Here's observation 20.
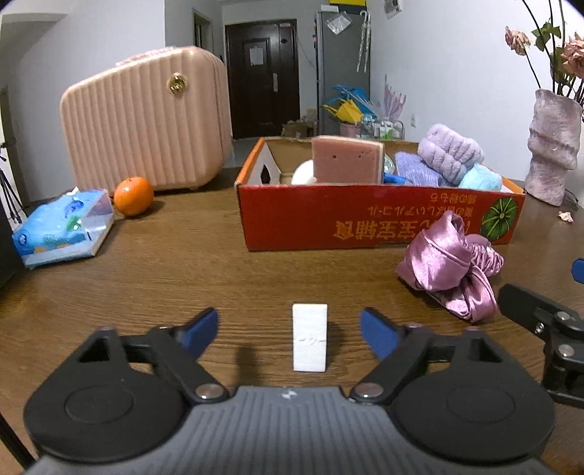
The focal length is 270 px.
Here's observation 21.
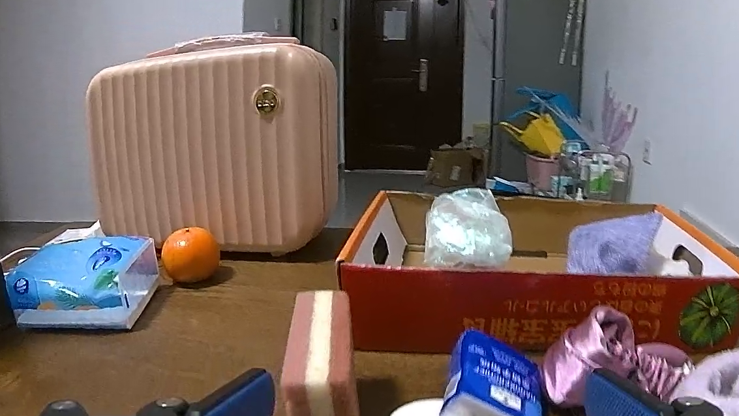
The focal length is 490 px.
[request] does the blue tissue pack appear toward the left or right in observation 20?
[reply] left
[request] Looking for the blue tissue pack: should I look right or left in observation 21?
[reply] right
